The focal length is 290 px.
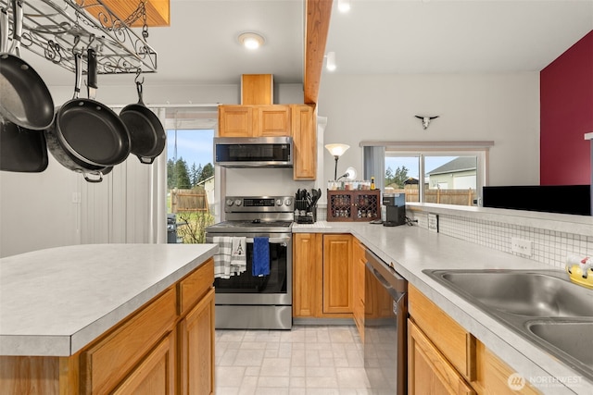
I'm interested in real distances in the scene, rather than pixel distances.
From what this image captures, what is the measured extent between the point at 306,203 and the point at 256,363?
4.84ft

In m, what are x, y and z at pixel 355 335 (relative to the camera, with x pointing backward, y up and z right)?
(-2.44, -1.16, 0.49)

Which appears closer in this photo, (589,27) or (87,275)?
(87,275)

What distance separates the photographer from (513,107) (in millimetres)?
3852

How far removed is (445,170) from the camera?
409 centimetres

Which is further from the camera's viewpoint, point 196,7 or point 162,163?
point 162,163

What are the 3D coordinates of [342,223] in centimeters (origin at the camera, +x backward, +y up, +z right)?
(-285, -25, 45)

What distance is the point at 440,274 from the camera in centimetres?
104

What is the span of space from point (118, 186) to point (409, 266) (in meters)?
3.62

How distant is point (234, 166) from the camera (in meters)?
3.11

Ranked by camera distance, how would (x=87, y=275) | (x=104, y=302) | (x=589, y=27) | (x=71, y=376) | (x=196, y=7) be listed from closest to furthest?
(x=71, y=376) → (x=104, y=302) → (x=87, y=275) → (x=196, y=7) → (x=589, y=27)

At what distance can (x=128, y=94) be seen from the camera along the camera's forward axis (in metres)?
3.71

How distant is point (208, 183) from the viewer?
12.2ft

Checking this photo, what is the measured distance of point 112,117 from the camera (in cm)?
127

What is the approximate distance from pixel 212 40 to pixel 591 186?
13.9 ft

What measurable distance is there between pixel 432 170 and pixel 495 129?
3.03ft

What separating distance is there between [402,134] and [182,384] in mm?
3685

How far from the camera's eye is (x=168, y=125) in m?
3.67

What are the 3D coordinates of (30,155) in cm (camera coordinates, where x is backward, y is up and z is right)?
(-102, 15, -93)

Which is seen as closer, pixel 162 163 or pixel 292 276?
pixel 292 276

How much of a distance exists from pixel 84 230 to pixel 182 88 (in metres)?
2.15

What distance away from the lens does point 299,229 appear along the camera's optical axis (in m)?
2.60

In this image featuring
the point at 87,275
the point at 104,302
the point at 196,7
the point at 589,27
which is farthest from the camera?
the point at 589,27
